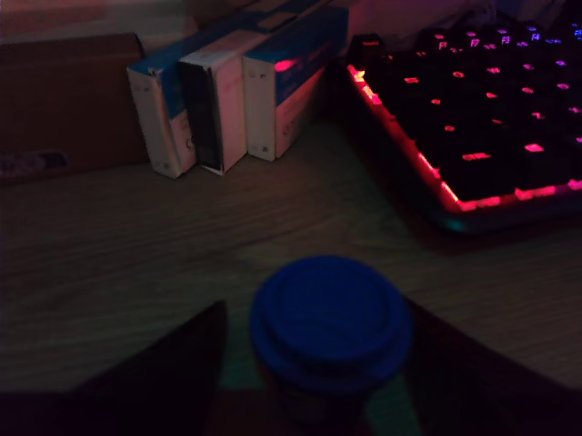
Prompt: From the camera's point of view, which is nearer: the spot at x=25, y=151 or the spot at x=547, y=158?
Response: spot at x=547, y=158

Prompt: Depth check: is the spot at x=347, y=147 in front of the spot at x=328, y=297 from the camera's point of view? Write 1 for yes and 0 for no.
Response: 0

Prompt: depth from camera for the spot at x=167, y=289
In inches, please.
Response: 6

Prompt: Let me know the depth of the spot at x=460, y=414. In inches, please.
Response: 3

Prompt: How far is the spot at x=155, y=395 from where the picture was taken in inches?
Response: 3

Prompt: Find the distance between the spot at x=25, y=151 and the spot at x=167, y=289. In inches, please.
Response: 4

